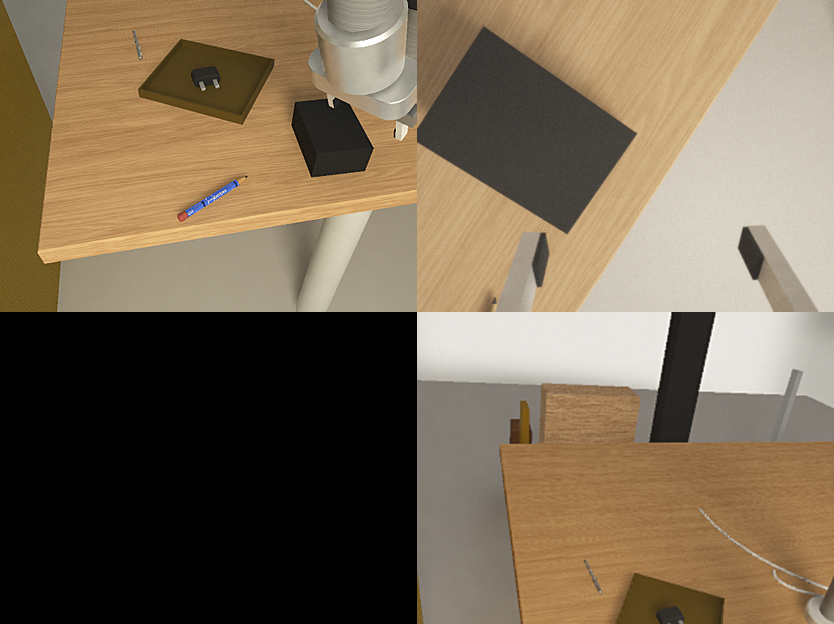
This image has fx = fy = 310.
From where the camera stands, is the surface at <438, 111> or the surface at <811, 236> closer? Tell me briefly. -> The surface at <438, 111>, by the look of it.
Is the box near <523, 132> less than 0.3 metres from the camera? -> Yep
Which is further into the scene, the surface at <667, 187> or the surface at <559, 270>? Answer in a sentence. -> The surface at <667, 187> is deeper.
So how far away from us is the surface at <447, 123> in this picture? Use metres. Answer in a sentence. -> It's 0.164 metres away.
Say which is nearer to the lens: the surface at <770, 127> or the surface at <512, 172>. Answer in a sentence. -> The surface at <512, 172> is closer to the camera.
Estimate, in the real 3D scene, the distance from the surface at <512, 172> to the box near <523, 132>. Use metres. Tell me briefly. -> Straight line: 0.023 metres.
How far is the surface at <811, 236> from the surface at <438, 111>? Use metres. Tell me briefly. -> Roughly 1.444 metres in a straight line.
